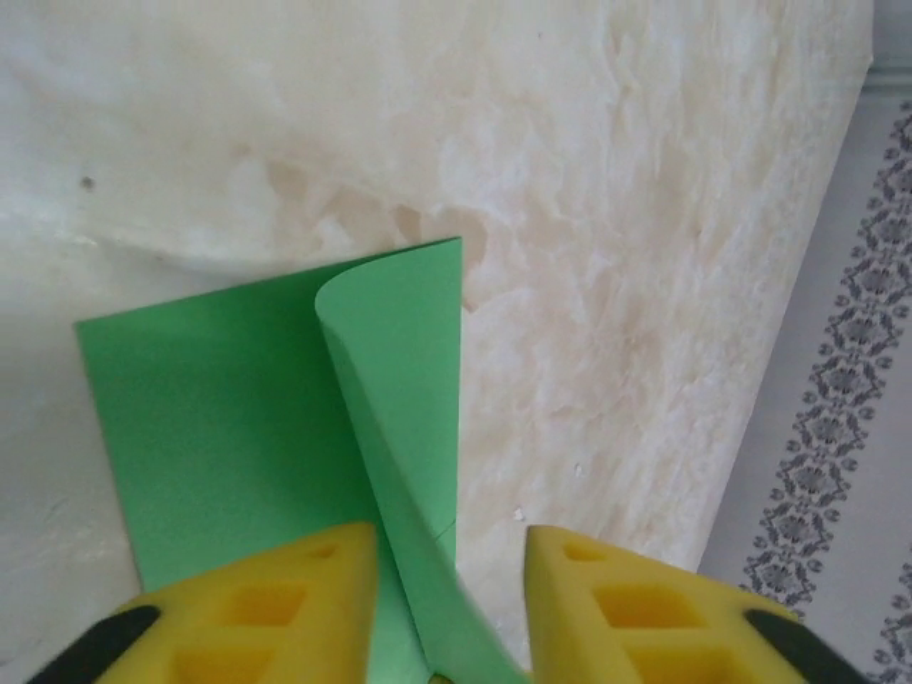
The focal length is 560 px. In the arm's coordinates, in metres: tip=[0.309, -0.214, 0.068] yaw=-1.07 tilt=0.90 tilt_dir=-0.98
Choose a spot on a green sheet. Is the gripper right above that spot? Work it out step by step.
Green sheet: at (280, 409)
Where the gripper would land: (265, 445)
Gap right in the picture ≈ 0.005 m
Gap up in the picture ≈ 0.007 m
Picture right, in the arm's axes = (cos(yaw), sin(yaw)) = (cos(-1.07), sin(-1.07)) = (0.480, -0.877)
Picture up, in the arm's axes = (-sin(yaw), cos(yaw)) = (0.877, 0.480)
Move = gap right * picture right + gap up * picture up = 0.005 * (0.480, -0.877) + 0.007 * (0.877, 0.480) = (0.009, -0.001) m
Target = tip + move = (0.309, -0.214) + (0.009, -0.001) = (0.318, -0.215) m
Distance to move = sqrt(0.009^2 + (-0.001)^2) = 0.009 m
Lined up (within 0.02 m)? 0.009 < 0.02, so yes
